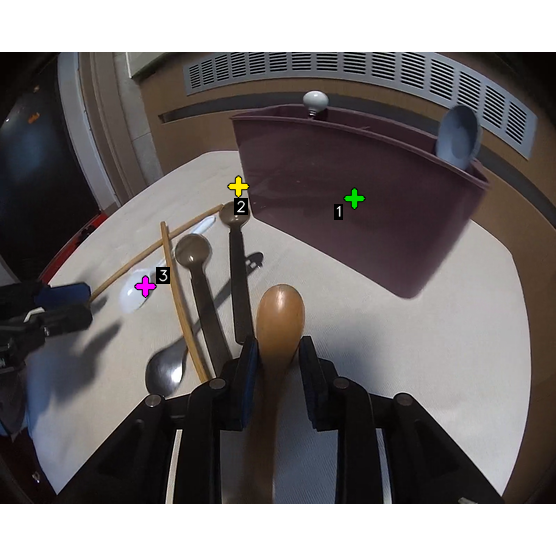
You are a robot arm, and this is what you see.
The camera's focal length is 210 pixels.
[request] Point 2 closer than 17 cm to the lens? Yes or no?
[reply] No
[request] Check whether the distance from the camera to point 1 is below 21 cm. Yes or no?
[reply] Yes
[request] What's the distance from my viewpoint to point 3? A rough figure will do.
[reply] ~16 cm
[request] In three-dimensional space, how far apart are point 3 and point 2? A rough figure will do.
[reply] ~17 cm
